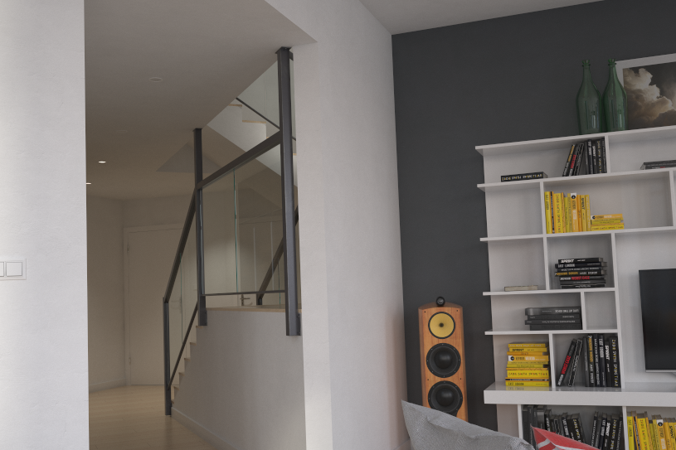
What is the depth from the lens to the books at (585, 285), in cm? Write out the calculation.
Edges: (560, 285), (605, 284)
True size parallel to the image plane ~ 28.6 cm
Size in the image = sqrt((605 - 560)**2 + (285 - 284)**2) = 45 px
Focal length ~ 740 px
Distance = focal length * true size / size in the image = 740 * 28.6 / 45 = 470.3 cm
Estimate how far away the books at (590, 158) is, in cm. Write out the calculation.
Edges: (589, 139), (590, 174)
True size parallel to the image plane ~ 21.8 cm
Size in the image = sqrt((590 - 589)**2 + (174 - 139)**2) = 35 px
Distance = focal length * true size / size in the image = 740 * 21.8 / 35 = 460.9 cm
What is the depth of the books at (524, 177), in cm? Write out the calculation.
Edges: (500, 178), (547, 174)
True size parallel to the image plane ~ 30.6 cm
Size in the image = sqrt((547 - 500)**2 + (178 - 174)**2) = 47 px
Distance = focal length * true size / size in the image = 740 * 30.6 / 47 = 481.8 cm
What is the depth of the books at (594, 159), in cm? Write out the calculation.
Edges: (593, 140), (595, 173)
True size parallel to the image plane ~ 20.8 cm
Size in the image = sqrt((595 - 593)**2 + (173 - 140)**2) = 33 px
Distance = focal length * true size / size in the image = 740 * 20.8 / 33 = 466.4 cm
